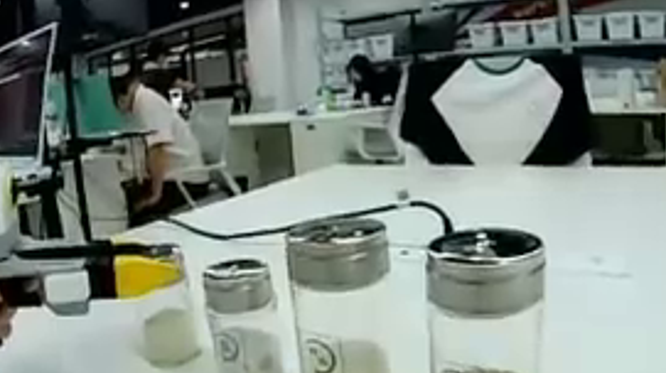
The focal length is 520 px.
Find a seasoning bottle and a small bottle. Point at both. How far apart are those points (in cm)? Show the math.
Seasoning bottle: at (485, 271), depth ~ 20.1 cm
Small bottle: at (239, 295), depth ~ 30.7 cm
Offset in the image plane ~ 12.5 cm
Depth offset = 30.7 - 20.1 = 10.6 cm
Total distance = sqrt(offset in the image plane**2 + depth offset**2) = sqrt(12.5**2 + 10.6**2) = 16.4 cm
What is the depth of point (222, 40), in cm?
585.5
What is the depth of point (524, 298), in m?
0.204
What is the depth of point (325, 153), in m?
3.763
